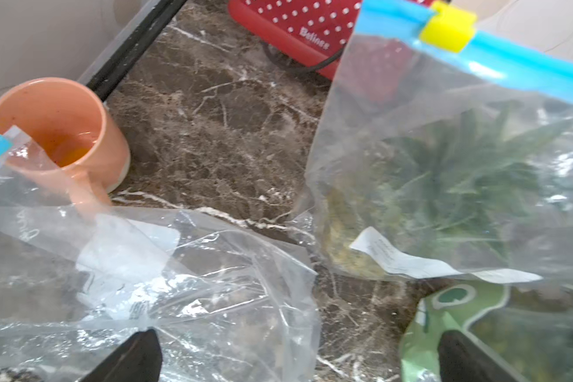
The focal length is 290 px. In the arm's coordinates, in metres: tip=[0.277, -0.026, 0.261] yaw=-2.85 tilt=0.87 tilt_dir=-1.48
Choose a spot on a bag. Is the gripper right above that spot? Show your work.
Bag: at (506, 165)
Going straight down, the gripper lands at: (242, 317)
Offset right in the picture ≈ 0.096 m
Offset up in the picture ≈ 0.067 m
Picture right, in the arm's axes = (cos(yaw), sin(yaw)) = (cos(-2.85), sin(-2.85)) = (-0.958, -0.287)
Picture up, in the arm's axes = (-sin(yaw), cos(yaw)) = (0.287, -0.958)
Move = offset right × picture right + offset up × picture up = 0.096 × (-0.958, -0.287) + 0.067 × (0.287, -0.958) = (-0.073, -0.092) m
Target = tip + move = (0.277, -0.026) + (-0.073, -0.092) = (0.204, -0.118) m
Length of the move = √((-0.073)² + (-0.092)²) = 0.117 m
Lined up (within 0.02 m)? 0.117 ≥ 0.02, so no
